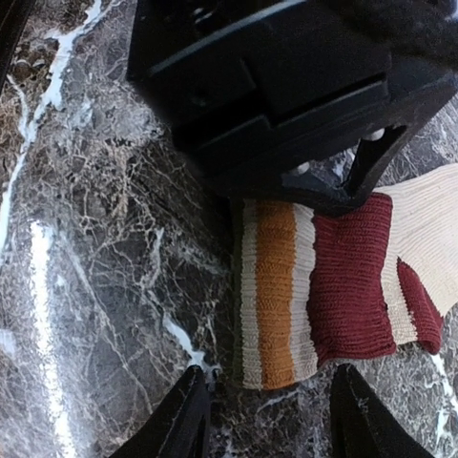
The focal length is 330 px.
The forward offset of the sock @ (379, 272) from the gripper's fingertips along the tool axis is 5.2 cm.
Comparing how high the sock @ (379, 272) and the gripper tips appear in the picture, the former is higher.
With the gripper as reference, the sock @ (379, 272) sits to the right.
